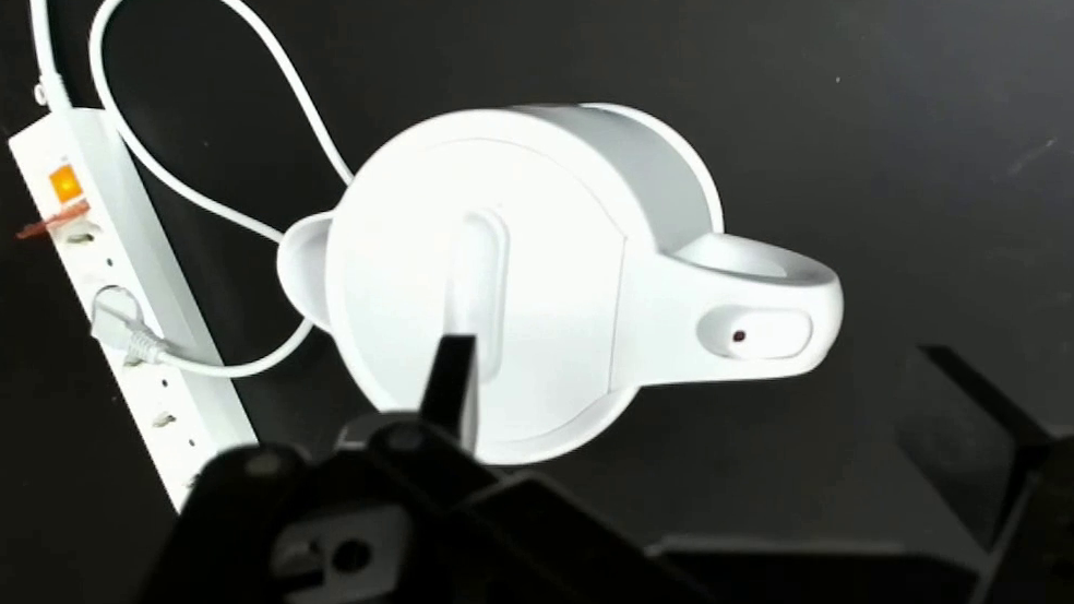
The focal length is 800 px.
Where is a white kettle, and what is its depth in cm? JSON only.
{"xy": [522, 231], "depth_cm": 25.9}
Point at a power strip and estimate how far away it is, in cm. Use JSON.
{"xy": [71, 152], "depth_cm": 48.5}
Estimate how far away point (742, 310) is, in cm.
25.2
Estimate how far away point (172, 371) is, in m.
0.510
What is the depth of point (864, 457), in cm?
42.1
